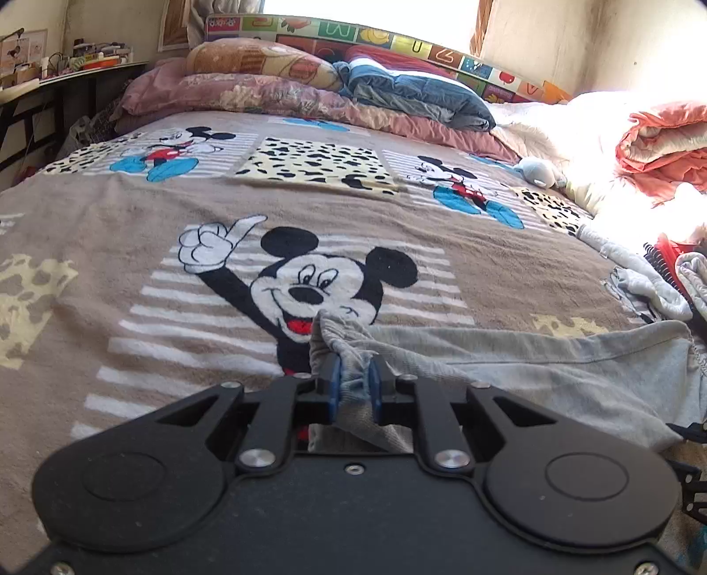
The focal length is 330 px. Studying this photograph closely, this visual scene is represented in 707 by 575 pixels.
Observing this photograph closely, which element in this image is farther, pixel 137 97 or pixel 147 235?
pixel 137 97

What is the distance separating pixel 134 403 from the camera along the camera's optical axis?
0.16 metres

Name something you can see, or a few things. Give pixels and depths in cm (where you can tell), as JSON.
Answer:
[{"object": "colourful alphabet mat", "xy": [397, 40], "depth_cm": 119.9}, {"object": "grey garment", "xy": [530, 367], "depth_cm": 23.2}, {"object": "cluttered desk", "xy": [66, 71]}]

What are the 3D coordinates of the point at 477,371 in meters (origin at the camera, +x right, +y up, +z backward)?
(0.089, -0.063, -0.224)

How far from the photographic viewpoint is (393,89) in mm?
979

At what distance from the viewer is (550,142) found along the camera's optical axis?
3.338 ft

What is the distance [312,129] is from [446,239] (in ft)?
2.02

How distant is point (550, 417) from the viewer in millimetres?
70

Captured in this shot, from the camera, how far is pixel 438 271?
0.35 m

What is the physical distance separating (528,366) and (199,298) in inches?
10.78

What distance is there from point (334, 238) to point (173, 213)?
0.20 metres

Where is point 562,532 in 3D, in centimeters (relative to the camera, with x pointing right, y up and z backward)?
(3.4, -4.0, -3.4)

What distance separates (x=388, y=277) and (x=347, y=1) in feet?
4.95

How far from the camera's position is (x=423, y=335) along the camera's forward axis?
243mm

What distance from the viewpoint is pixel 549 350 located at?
10.18 inches

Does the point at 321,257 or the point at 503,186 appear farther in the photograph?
the point at 503,186

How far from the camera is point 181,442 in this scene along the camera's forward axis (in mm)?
59
